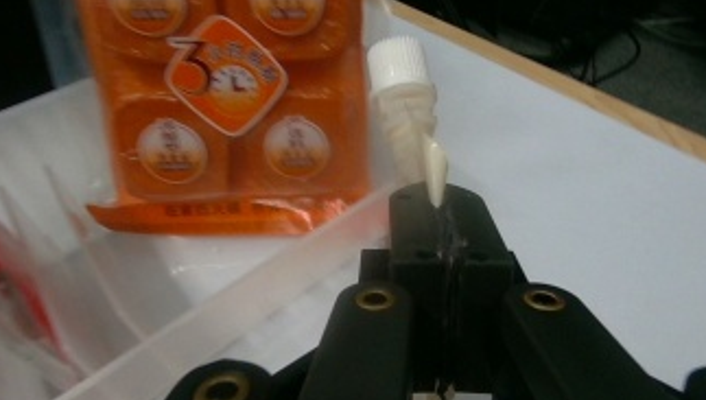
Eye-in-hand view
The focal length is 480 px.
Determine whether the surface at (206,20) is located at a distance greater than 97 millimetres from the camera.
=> yes
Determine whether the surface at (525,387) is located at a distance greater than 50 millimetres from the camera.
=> yes
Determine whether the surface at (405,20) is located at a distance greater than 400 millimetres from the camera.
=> yes
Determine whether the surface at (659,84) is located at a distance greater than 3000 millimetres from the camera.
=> no
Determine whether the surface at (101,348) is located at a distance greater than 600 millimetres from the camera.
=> no
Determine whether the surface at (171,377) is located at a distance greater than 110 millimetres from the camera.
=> yes
